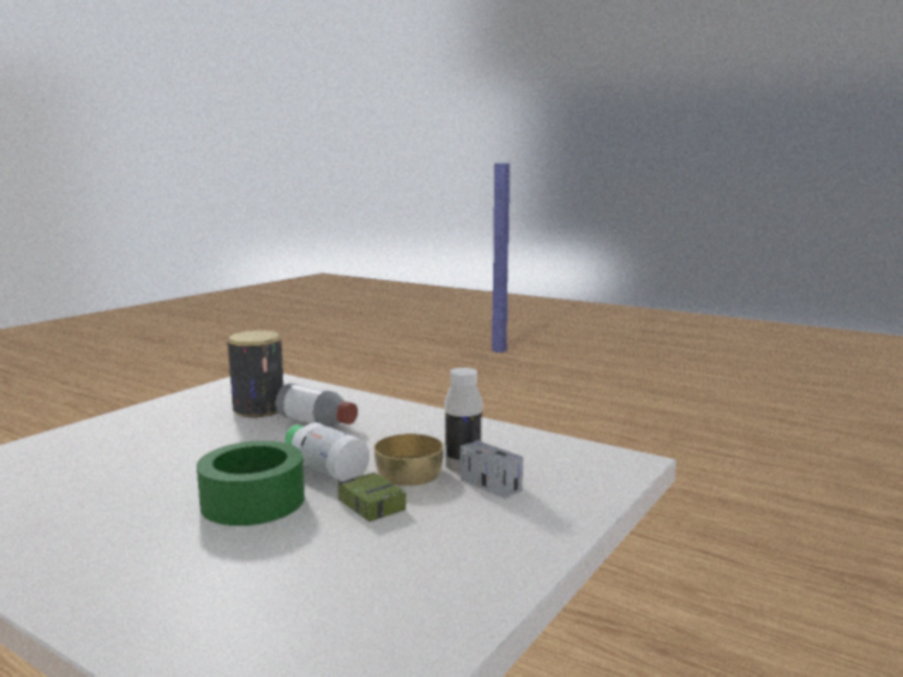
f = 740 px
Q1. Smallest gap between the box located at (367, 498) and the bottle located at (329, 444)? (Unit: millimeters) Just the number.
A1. 26

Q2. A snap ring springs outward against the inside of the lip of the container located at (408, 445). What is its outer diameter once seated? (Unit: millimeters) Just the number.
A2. 77

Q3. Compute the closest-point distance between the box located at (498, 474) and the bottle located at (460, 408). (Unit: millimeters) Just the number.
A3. 7

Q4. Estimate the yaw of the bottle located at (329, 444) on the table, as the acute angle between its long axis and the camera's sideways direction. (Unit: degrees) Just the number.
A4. 43

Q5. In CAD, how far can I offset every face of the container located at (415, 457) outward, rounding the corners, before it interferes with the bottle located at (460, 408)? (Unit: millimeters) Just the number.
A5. 5

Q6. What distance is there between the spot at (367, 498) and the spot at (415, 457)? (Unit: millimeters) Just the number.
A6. 144

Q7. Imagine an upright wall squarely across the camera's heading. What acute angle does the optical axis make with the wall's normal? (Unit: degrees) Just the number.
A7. 14

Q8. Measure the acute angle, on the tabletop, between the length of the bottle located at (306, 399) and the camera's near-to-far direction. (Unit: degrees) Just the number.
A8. 58

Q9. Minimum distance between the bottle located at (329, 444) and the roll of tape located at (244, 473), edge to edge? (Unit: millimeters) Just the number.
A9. 25

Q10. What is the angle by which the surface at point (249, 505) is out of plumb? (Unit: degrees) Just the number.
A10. 0

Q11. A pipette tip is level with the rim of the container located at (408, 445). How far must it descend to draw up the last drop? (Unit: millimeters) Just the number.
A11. 26

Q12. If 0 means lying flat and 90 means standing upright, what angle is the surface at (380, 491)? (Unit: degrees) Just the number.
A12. 1

